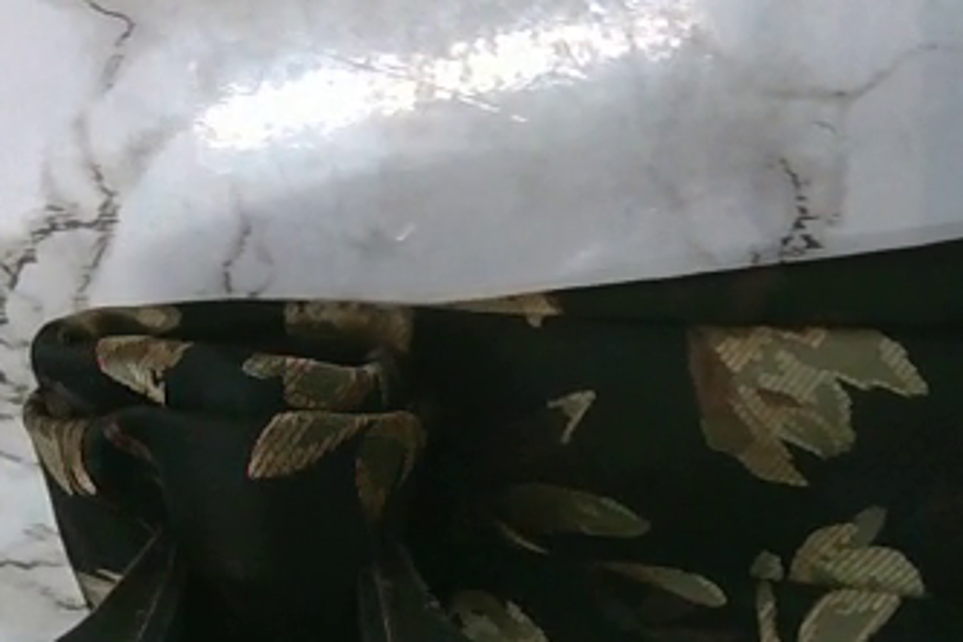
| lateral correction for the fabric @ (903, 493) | right: 7.3 cm |
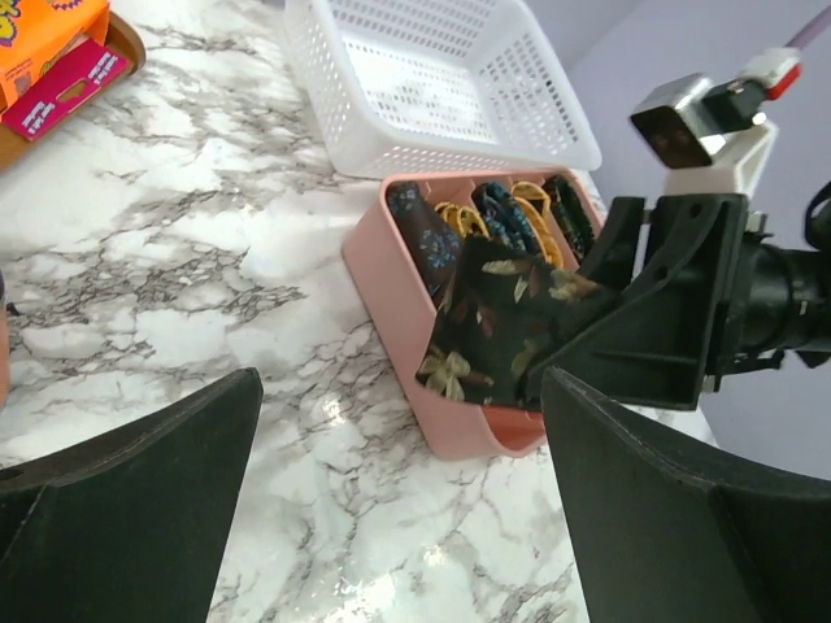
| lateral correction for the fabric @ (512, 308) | right: 4.8 cm |
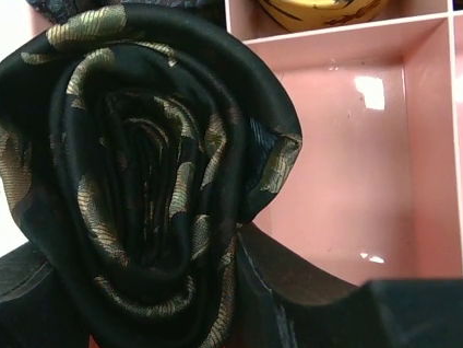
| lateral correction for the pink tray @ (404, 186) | right: 10.1 cm |
